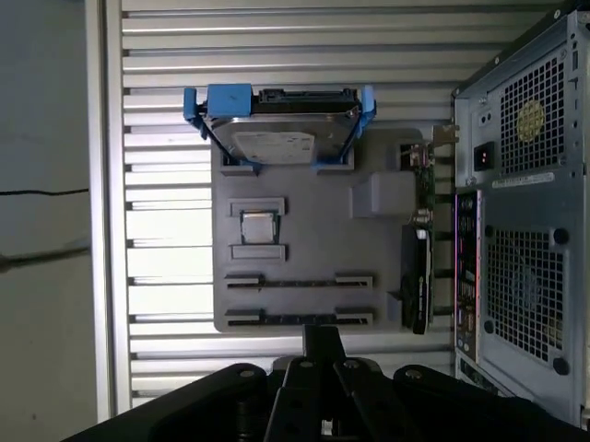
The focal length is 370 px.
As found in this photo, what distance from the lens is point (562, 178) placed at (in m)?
0.224

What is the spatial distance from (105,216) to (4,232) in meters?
1.066

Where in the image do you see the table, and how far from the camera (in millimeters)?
[158,184], 378 millimeters

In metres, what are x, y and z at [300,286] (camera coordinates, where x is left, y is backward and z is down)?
(-0.004, -0.366, 0.062)

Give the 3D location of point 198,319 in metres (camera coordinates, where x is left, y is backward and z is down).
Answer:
(0.101, -0.379, 0.098)

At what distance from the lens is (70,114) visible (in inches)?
45.34

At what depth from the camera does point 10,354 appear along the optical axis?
3.802ft

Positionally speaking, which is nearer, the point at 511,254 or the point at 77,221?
the point at 511,254

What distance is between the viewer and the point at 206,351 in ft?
1.245

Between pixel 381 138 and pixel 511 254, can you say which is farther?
pixel 381 138

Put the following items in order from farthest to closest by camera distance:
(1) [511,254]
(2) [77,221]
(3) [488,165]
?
(2) [77,221] → (3) [488,165] → (1) [511,254]

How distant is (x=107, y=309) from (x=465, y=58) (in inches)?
17.98

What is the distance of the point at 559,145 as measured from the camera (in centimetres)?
24.4

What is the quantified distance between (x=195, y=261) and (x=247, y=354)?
11.2cm

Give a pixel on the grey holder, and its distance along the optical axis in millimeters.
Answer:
[304, 250], 371 millimeters

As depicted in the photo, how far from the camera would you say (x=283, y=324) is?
364 mm

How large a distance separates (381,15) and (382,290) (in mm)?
287

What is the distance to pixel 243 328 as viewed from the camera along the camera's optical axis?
351 mm

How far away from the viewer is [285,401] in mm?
91
